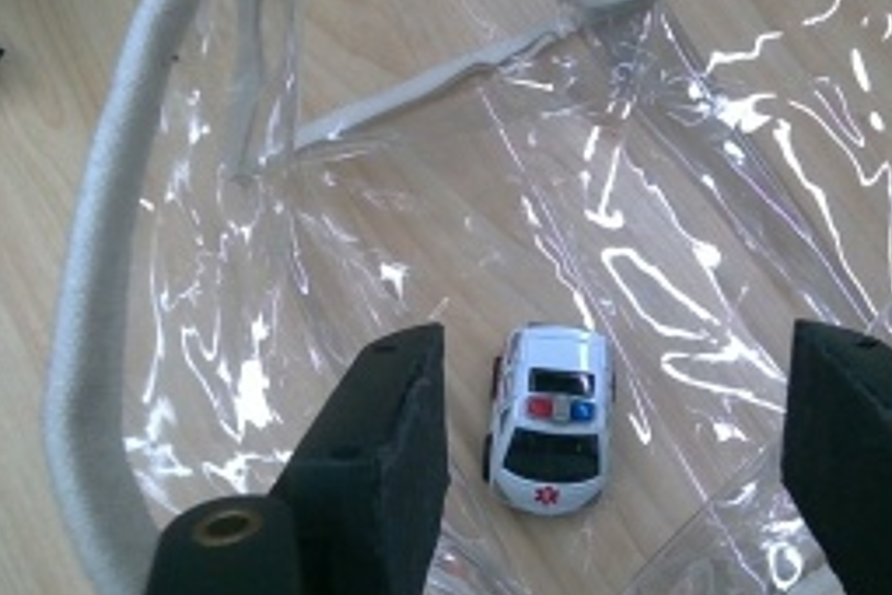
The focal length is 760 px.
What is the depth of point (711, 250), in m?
0.303
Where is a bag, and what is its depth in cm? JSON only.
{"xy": [666, 124], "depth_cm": 31.8}
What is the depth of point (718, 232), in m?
0.305
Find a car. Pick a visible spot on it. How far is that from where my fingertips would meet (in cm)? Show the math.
Where the fingertips would meet: at (615, 369), depth ≈ 11.2 cm
Car: at (554, 386), depth ≈ 23.5 cm
Forward = object depth - fingertip depth = 23.5 - 11.2 = 12.3 cm
Right of the fingertips ≈ -0.9 cm
Down from the fingertips ≈ 1.2 cm
Straight-line distance = √(forward² + right² + down²) = √(12.3² + (-0.9)² + 1.2²) = 12.4 cm
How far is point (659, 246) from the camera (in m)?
0.301
